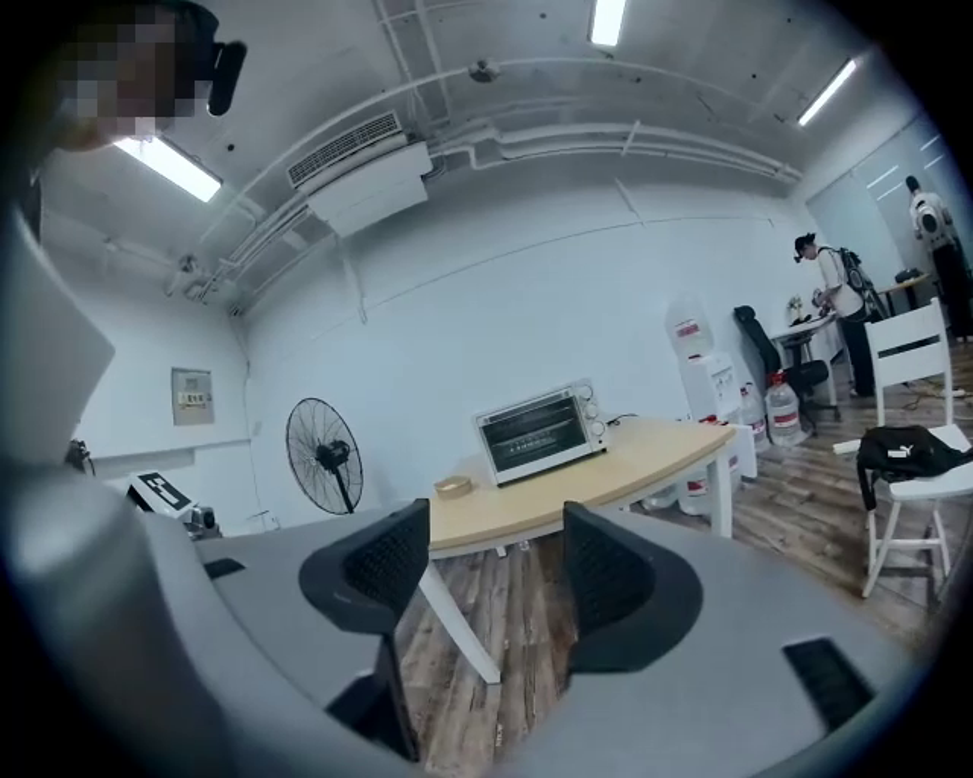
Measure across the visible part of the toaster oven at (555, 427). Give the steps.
Actual size ~ 40.1 cm
Edges: (486, 452), (600, 412)
Size in pixels = sqrt((600 - 486)**2 + (452 - 412)**2) = 121 px
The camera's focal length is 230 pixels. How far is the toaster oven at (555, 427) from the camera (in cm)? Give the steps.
Depth = focal length * actual size / size in pixels = 230 * 40.1 / 121 = 76.2 cm
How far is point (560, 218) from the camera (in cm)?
169.0
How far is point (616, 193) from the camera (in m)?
1.65
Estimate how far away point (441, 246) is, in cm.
177.1
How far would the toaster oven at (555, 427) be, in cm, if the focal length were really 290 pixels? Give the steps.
Depth = focal length * actual size / size in pixels = 290 * 40.1 / 121 = 96.1 cm
